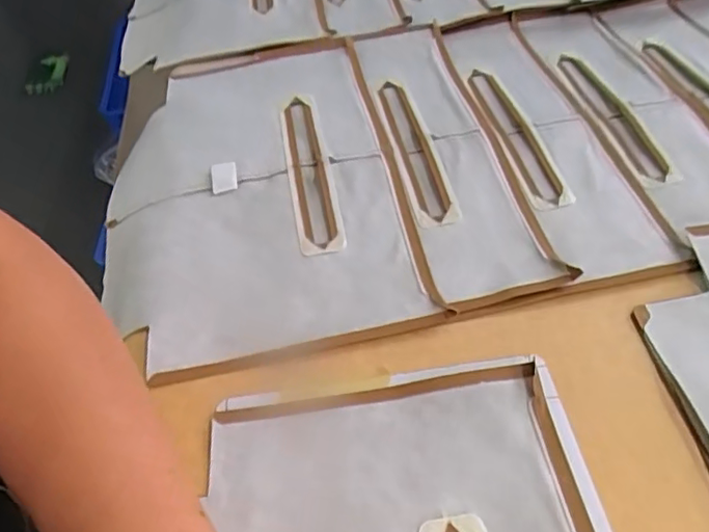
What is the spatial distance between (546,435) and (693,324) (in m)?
0.122

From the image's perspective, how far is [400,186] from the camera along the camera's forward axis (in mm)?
453

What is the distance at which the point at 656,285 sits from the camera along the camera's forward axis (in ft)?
1.237

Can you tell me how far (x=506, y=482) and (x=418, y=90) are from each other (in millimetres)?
354

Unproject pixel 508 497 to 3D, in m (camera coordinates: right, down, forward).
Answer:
(0.077, 0.115, 0.297)

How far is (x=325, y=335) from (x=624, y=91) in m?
0.349

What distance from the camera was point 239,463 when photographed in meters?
0.318

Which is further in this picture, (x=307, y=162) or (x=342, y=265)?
(x=307, y=162)

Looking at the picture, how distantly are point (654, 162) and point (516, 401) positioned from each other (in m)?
0.240

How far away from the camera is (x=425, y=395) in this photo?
1.114ft

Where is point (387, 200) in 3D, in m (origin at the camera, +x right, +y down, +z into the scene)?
(0.025, -0.049, 0.442)

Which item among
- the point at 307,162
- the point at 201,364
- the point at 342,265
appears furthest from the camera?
the point at 307,162

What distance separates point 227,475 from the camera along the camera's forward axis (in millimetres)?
313

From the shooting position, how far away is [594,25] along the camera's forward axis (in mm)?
610

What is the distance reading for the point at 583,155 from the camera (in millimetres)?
464

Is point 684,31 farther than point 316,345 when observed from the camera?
Yes

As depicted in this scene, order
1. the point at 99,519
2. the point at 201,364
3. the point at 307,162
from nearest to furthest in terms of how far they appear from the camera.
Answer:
the point at 99,519
the point at 201,364
the point at 307,162

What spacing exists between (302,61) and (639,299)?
1.235ft

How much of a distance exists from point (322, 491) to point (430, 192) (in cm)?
23.2

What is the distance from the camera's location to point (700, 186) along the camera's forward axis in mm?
418

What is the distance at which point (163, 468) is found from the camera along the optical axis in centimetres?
26.3

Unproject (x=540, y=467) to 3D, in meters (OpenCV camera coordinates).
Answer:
(0.096, 0.104, 0.307)

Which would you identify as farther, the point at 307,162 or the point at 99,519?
the point at 307,162
